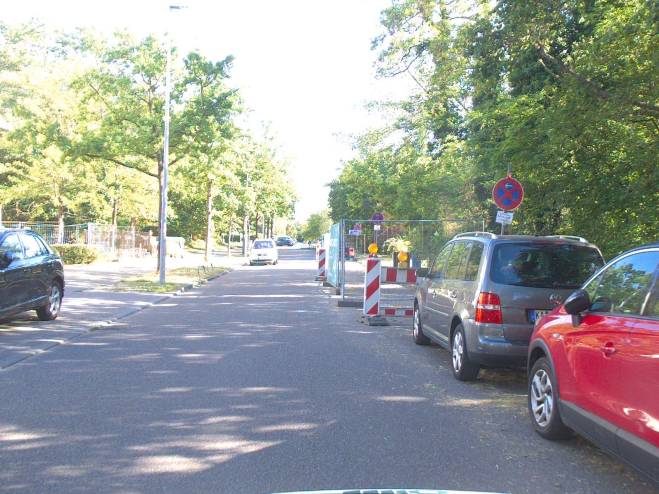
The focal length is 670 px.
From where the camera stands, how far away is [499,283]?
698 centimetres

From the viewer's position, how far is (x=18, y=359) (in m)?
8.88

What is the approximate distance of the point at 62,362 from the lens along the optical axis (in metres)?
8.76

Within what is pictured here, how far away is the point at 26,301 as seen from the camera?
1122cm

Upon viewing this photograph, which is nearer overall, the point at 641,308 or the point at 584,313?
the point at 641,308

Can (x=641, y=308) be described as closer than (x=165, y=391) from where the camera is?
Yes

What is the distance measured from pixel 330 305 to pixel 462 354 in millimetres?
8302

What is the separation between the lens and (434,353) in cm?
929

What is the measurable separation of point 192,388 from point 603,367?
4184 millimetres

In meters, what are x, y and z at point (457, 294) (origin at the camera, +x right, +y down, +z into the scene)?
(1.53, 0.54, 7.90)

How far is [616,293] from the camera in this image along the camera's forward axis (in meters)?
4.37

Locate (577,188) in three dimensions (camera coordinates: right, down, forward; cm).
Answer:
(476, -106, 1255)

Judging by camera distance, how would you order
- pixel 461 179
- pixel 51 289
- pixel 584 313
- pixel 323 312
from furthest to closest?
pixel 461 179
pixel 323 312
pixel 51 289
pixel 584 313

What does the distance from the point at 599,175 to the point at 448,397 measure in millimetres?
7037

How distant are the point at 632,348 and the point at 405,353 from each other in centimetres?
556

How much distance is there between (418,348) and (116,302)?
9.25 metres

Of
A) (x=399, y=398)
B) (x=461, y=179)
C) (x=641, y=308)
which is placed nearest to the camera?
(x=641, y=308)

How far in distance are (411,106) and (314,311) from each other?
14.5 m

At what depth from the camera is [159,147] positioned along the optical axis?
2479cm

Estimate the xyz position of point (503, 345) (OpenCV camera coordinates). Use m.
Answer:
(1.81, 0.98, 6.86)

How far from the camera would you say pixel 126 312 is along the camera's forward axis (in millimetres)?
14468

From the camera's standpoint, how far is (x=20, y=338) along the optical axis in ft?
34.3

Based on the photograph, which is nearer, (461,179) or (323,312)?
(323,312)
